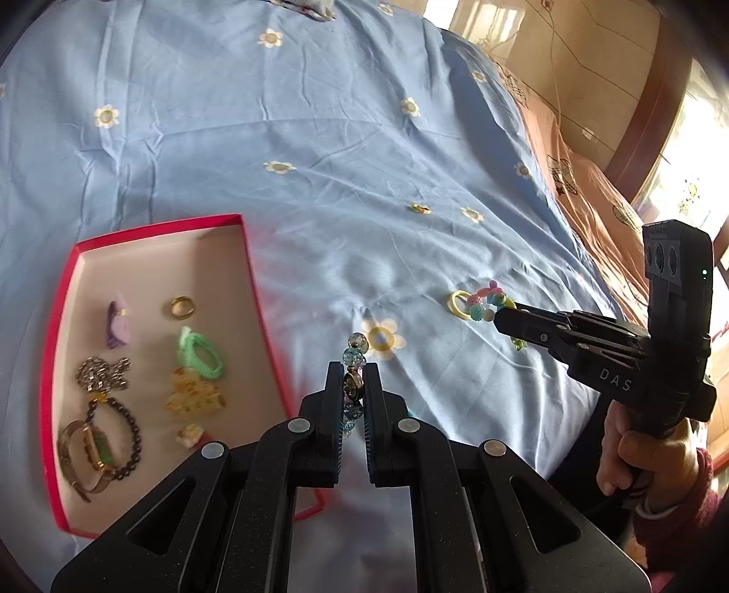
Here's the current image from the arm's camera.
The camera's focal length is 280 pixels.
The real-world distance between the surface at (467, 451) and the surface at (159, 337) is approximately 24.0 cm.
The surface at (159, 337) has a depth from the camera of 20.1 cm.
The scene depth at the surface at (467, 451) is 7.0 cm.
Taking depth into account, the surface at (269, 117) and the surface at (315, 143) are 9.9 cm apart.
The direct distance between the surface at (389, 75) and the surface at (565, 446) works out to 70.1 cm.
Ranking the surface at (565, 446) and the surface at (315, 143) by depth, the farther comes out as the surface at (315, 143).
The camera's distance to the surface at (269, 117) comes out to 40.5 cm.
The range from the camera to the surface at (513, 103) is 56.1 cm.
